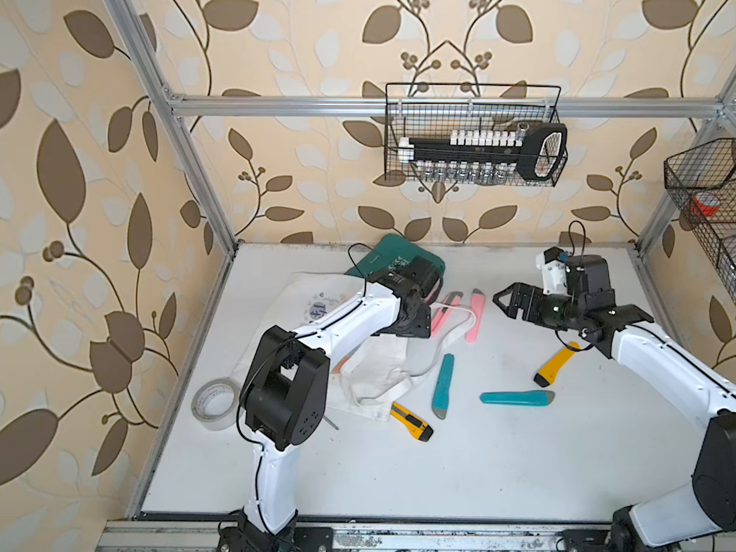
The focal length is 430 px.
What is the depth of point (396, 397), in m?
0.876
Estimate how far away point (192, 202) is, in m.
1.086
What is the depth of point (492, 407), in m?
0.920
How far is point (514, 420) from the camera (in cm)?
91.0
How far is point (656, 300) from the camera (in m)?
1.136
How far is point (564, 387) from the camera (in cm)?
95.5
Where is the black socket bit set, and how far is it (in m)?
(537, 151), 0.851 m
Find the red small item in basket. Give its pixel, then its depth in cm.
(703, 202), 89.3 cm
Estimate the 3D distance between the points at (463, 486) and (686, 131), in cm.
92.4
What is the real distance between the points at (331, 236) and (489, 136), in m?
0.579
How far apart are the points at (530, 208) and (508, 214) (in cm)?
6.0
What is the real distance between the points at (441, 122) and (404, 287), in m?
0.454
